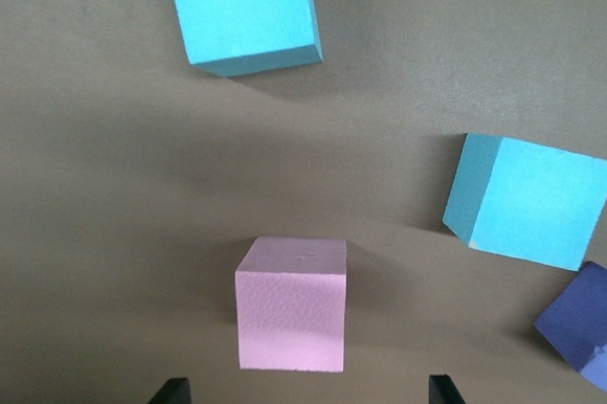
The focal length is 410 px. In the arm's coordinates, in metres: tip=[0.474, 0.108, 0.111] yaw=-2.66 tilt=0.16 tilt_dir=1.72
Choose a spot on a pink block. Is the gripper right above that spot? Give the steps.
Pink block: at (291, 304)
Spot straight below the gripper: (320, 323)
Error right in the image ≈ -0.015 m
Error up in the image ≈ 0.011 m
Image right, in the arm's axes = (cos(yaw), sin(yaw)) = (cos(-2.66), sin(-2.66)) = (-0.886, -0.463)
Image up, in the arm's axes = (-sin(yaw), cos(yaw)) = (0.463, -0.886)
Move = error right · image right + error up · image up = -0.015 · (-0.886, -0.463) + 0.011 · (0.463, -0.886) = (0.018, -0.003) m
New position = tip + move = (0.474, 0.108) + (0.018, -0.003) = (0.492, 0.105) m
Distance to move = √(0.018² + (-0.003)²) = 0.018 m
Lined up (within 0.02 m)? 0.018 < 0.02, so yes
